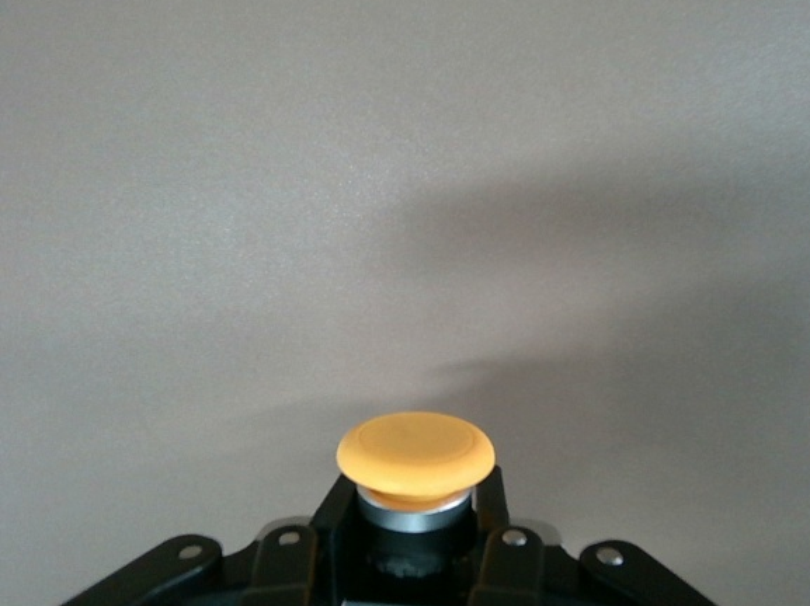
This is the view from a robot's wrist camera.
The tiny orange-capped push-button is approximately 3 cm in width.
